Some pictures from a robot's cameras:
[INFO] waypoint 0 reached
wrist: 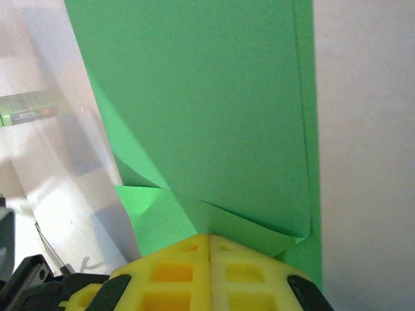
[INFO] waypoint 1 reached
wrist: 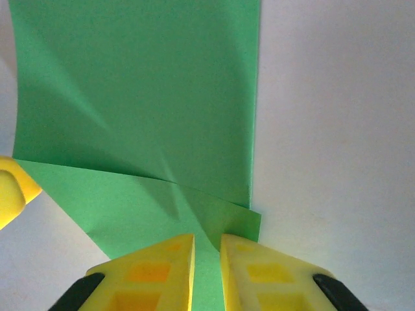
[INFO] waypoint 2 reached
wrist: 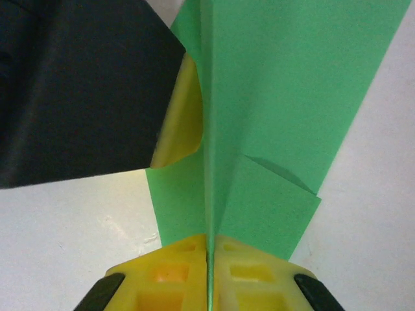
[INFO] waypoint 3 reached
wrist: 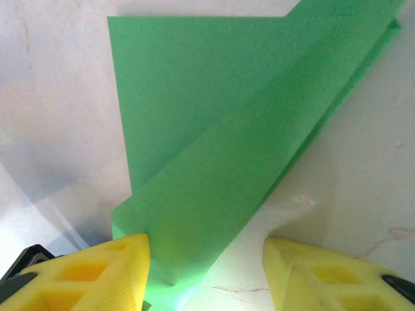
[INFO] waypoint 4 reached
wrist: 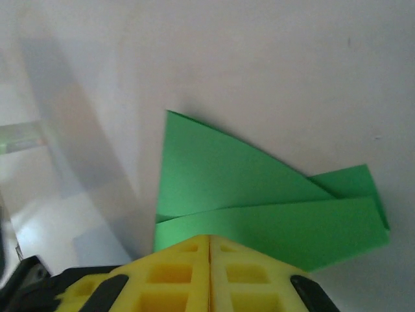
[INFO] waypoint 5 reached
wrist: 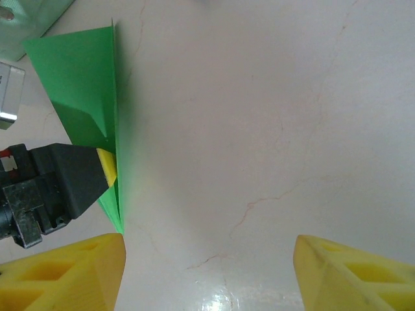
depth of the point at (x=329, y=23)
13.8 centimeters.
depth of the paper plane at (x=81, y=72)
25.2 centimeters.
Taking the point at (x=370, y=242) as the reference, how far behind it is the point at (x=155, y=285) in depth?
10.0 centimeters.
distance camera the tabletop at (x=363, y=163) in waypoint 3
6.2 centimeters.
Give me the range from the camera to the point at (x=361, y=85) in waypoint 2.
10.4 centimeters.
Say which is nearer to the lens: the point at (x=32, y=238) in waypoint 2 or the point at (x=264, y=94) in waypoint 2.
The point at (x=264, y=94) in waypoint 2.
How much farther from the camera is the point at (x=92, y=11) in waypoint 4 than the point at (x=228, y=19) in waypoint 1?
6.4 centimeters.
